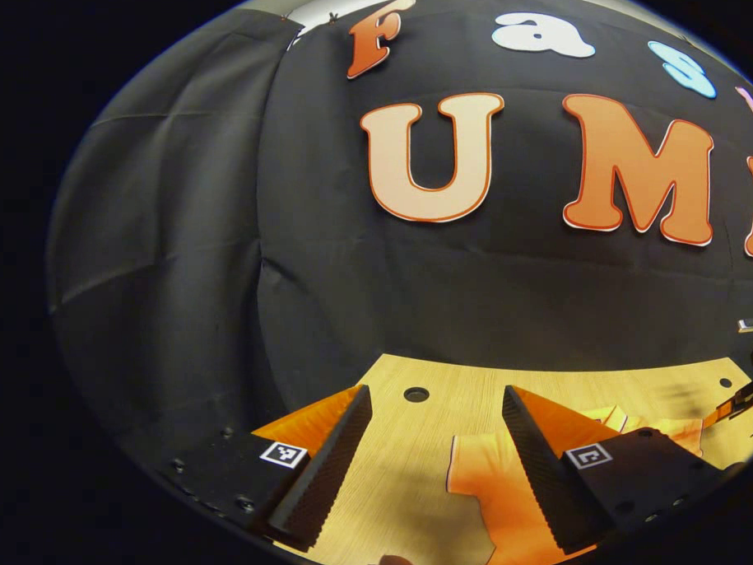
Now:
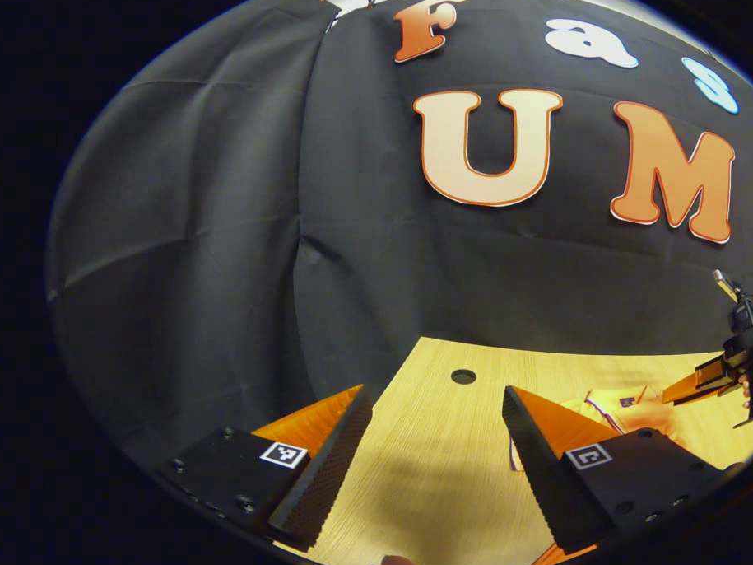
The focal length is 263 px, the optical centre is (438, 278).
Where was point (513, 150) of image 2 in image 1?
[454, 161]
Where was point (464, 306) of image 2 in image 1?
[420, 323]
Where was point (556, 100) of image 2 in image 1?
[497, 102]
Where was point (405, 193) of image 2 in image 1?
[357, 212]
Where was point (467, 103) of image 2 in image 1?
[408, 115]
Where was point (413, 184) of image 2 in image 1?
[365, 202]
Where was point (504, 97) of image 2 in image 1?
[443, 105]
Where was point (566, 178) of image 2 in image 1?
[512, 186]
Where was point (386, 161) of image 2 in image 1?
[337, 182]
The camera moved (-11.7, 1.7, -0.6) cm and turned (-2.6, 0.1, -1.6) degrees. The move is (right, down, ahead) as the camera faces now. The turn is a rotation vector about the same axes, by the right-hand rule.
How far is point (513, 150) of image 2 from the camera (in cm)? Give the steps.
Match in image 1: (454, 161)
Lens distortion: too large to triangulate
Depth by eye: about 48.3 cm
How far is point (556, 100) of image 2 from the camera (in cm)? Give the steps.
Match in image 1: (497, 102)
Lens distortion: too large to triangulate
Depth by eye: about 39.3 cm
